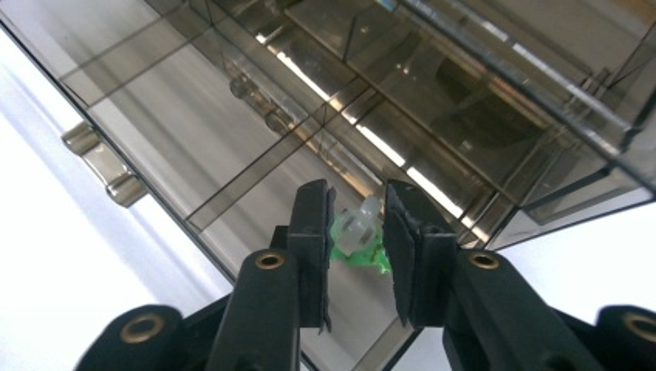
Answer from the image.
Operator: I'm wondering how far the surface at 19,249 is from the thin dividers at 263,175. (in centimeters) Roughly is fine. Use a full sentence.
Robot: The vector from the thin dividers at 263,175 to the surface at 19,249 has a length of 11 centimeters.
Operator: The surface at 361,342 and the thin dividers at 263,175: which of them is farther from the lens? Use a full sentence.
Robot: When the surface at 361,342 and the thin dividers at 263,175 are compared by camera distance, the farther is the thin dividers at 263,175.
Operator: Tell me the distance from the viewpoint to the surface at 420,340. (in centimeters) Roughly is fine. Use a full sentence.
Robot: From where the picture was taken, the surface at 420,340 is about 15 centimeters away.
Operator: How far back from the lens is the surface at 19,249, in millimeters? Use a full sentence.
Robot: The distance from the camera to the surface at 19,249 is 143 millimeters.
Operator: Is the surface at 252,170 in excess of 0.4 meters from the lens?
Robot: no
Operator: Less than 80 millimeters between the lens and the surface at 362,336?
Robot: no
